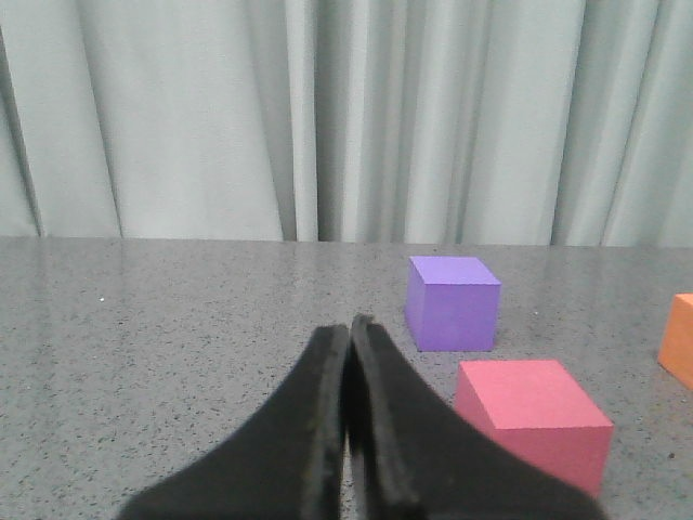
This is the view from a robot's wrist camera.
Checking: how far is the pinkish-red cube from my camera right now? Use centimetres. around 25.9 centimetres
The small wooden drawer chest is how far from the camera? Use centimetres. I can't spot any small wooden drawer chest.
